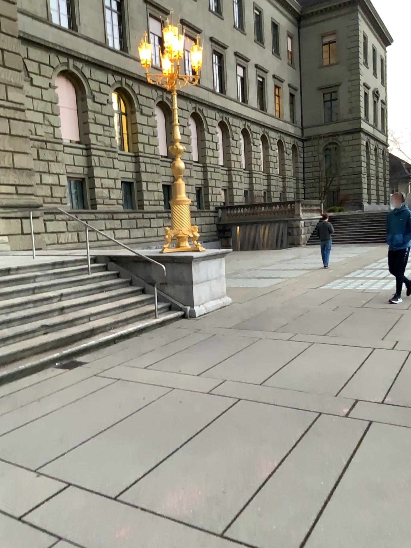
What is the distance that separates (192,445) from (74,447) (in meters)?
0.88

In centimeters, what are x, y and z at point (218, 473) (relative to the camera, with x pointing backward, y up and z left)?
(-292, -132, -9)

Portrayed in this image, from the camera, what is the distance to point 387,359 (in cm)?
490

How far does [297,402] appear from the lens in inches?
157

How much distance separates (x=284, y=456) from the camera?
308cm

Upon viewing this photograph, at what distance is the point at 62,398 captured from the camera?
4.40 metres

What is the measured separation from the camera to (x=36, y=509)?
266cm

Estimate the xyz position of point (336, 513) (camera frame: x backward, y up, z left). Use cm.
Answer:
(-245, -133, -71)

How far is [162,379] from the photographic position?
480cm

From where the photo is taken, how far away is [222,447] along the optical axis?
3260 mm

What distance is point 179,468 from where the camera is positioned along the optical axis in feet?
9.84

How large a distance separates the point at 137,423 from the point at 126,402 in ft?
1.66

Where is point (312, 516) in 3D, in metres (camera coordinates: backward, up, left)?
(-2.45, -1.34, -0.58)

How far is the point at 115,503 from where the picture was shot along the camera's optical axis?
2664 mm
